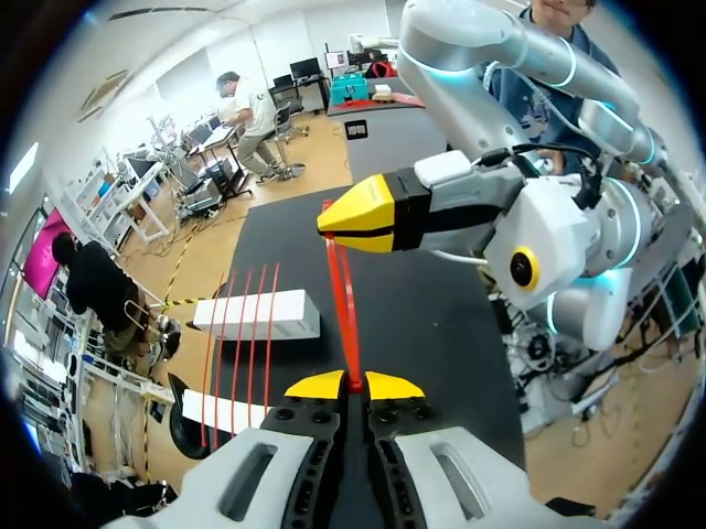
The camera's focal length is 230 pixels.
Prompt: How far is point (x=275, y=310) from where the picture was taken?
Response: approximately 42.0 centimeters

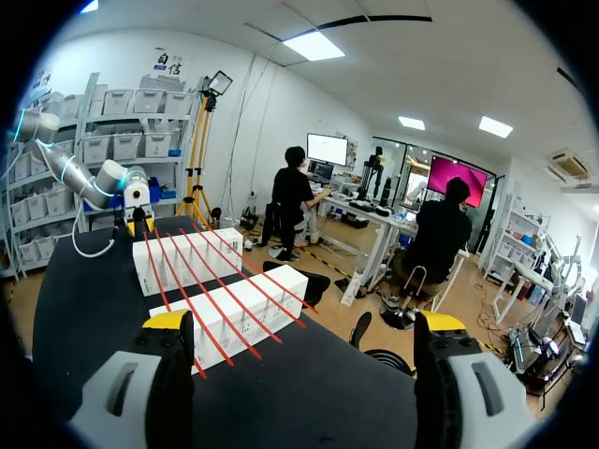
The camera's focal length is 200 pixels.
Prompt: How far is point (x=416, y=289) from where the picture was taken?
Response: approximately 125.8 centimeters

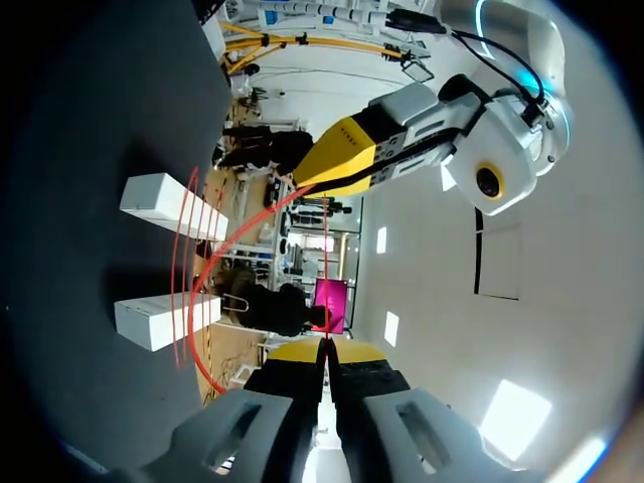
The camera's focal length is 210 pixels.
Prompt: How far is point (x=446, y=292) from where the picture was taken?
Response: approximately 217.3 centimeters

